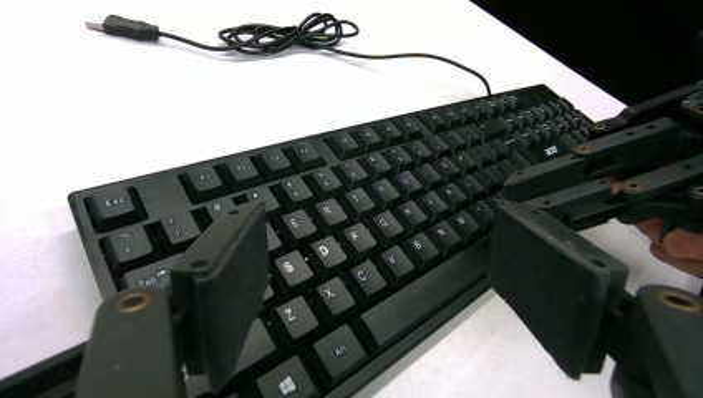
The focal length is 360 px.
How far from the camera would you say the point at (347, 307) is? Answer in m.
0.152 metres
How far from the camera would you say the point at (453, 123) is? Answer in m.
0.274 metres
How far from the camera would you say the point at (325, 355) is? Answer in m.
0.137 metres
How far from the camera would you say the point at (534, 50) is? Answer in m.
0.521 metres
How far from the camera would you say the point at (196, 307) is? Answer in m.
0.066 metres
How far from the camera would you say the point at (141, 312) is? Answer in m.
0.063 metres
